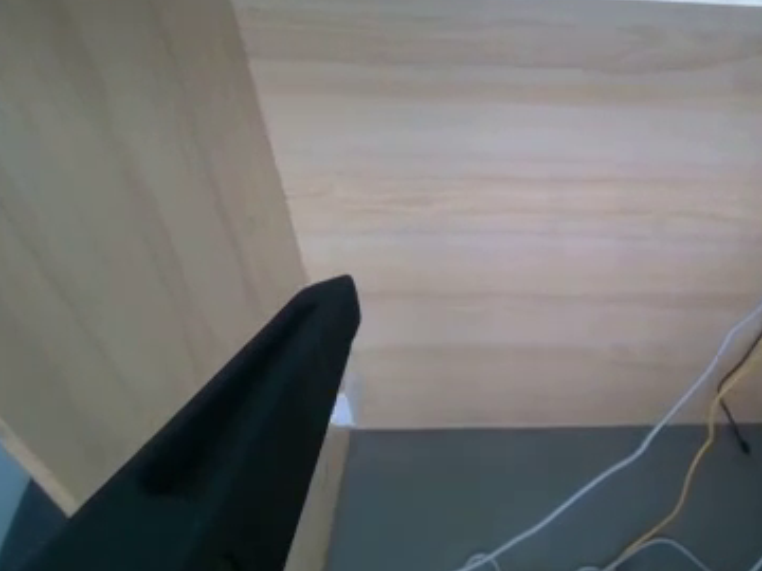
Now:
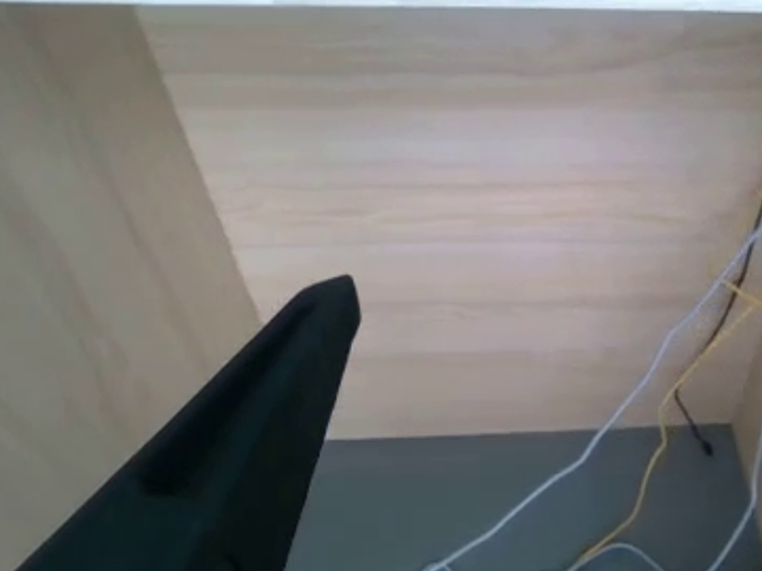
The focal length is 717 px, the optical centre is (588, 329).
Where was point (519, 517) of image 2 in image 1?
[563, 510]
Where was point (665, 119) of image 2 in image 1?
[739, 120]
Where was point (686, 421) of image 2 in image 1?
[728, 420]
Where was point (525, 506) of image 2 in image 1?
[568, 500]
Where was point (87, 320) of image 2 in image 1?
[187, 304]
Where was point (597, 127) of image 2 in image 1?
[672, 127]
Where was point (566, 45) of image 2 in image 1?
[650, 44]
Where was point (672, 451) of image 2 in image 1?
[713, 449]
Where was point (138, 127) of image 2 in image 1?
[229, 113]
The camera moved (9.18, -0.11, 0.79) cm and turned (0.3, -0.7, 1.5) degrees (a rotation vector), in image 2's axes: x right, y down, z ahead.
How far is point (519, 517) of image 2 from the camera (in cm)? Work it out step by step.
Same point in image 1: (563, 510)
Lens distortion: small
Corrected for the turn = (563, 510) rotated by (-0.3, 0.7, -1.5) degrees = (577, 514)
Parallax in x = 577 - 519 = 58 px
Pixels from centre = 577 - 588 = -11 px
Depth = (focal length * move right - pixels from centre * move ahead) / parallax = (717 * 9.18 - (-11) * 0.79) / 58 = (6582.06 - (-8.69)) / 58 = 6590.75 / 58 = 113.6 cm
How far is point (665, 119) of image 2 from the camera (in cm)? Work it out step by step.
Same point in image 1: (739, 120)
Lens distortion: small
Corrected for the turn = (739, 120) rotated by (-0.3, 0.7, -1.5) degrees = (742, 120)
Parallax in x = 742 - 665 = 77 px
Pixels from centre = 742 - 588 = 154 px
Depth = (focal length * move right - pixels from centre * move ahead) / parallax = (717 * 9.18 - 154 * 0.79) / 77 = (6582.06 - 121.66) / 77 = 6460.4 / 77 = 83.9 cm
